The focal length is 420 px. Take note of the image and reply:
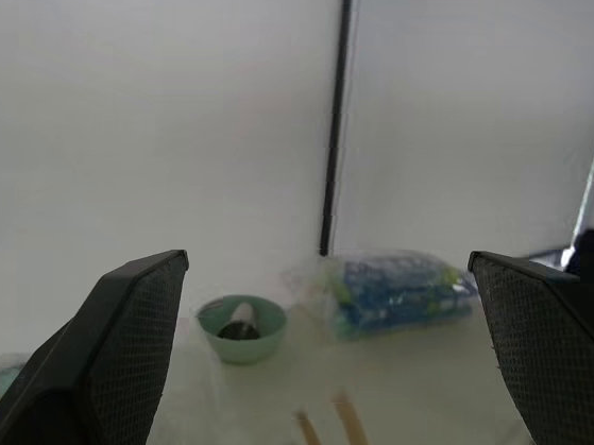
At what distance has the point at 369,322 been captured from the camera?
26.27 inches

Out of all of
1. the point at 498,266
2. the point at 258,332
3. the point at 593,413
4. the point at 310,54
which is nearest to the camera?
the point at 593,413

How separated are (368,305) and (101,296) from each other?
62.2cm

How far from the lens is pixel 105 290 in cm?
7.3

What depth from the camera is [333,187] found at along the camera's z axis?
988mm

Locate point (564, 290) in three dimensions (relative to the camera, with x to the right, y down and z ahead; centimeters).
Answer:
(4.7, 1.2, 7.3)

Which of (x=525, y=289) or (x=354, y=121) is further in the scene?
(x=354, y=121)

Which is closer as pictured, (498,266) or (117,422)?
(117,422)

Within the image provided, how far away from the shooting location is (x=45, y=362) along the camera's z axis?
2.37 inches

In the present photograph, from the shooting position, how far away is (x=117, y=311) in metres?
0.068

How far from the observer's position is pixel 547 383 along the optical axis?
7.4 centimetres

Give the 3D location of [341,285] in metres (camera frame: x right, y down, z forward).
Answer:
(0.072, 0.104, 0.691)

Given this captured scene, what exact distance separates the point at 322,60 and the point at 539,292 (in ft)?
2.903

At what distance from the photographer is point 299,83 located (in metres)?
0.878

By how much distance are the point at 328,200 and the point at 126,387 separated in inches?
37.17

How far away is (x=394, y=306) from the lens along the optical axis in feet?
2.237

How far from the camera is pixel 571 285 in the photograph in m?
0.074

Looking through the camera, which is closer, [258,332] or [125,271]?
[125,271]

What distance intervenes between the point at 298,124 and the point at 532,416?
86.2 cm

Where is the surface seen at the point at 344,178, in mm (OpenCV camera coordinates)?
(111, -101, 998)

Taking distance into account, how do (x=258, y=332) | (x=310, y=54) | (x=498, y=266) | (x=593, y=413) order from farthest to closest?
(x=310, y=54), (x=258, y=332), (x=498, y=266), (x=593, y=413)

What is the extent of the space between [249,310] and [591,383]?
2.009 feet
